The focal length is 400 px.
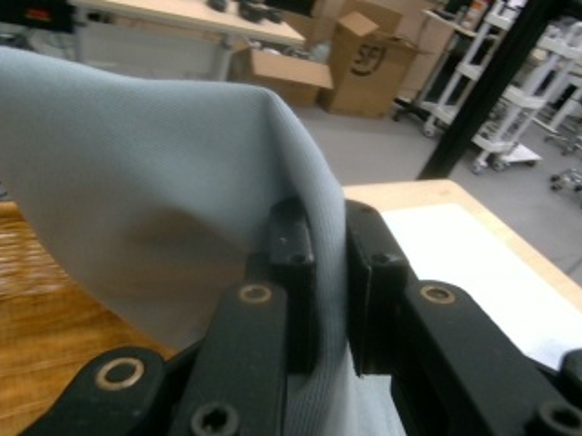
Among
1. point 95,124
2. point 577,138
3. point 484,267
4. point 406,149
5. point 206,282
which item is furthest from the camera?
point 577,138

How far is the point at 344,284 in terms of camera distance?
0.084 m

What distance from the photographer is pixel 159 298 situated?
0.146m

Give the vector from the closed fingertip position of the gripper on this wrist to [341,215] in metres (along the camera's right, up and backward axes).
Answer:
(0.004, 0.009, 0.024)

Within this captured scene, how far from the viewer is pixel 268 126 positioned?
0.326ft

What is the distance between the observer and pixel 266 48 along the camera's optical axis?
2.360 m

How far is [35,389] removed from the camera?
274mm

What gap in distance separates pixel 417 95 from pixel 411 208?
2.855m

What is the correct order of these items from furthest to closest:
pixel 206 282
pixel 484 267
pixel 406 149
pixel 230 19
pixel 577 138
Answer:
pixel 577 138, pixel 406 149, pixel 230 19, pixel 484 267, pixel 206 282

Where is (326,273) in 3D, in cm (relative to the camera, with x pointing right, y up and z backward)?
(0.7, -1.1, -8.2)

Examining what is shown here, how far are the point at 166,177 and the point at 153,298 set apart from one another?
6.4 centimetres

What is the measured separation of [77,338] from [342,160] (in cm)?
198.9

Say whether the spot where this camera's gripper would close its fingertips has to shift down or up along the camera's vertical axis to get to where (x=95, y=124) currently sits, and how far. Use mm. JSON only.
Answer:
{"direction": "up", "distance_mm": 32}

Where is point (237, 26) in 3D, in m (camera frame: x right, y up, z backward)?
(-0.177, 0.630, -1.293)

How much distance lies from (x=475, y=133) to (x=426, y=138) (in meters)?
1.479

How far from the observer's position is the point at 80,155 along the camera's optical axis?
10.0cm

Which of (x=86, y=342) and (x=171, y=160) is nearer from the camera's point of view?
(x=171, y=160)

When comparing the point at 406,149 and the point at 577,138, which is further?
the point at 577,138

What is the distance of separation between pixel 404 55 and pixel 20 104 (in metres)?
2.846

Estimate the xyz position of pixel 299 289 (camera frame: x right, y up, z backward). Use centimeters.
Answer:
(0.2, -1.4, -7.6)

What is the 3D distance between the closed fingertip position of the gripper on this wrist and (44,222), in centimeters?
8.5

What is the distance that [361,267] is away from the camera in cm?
7.9

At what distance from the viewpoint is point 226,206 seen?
0.103 metres

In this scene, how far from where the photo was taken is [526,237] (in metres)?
2.261

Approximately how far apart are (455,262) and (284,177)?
54.5 cm

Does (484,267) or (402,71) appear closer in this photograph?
(484,267)

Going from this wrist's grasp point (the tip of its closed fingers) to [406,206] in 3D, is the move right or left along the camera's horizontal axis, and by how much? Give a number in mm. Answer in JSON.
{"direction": "right", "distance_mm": 192}
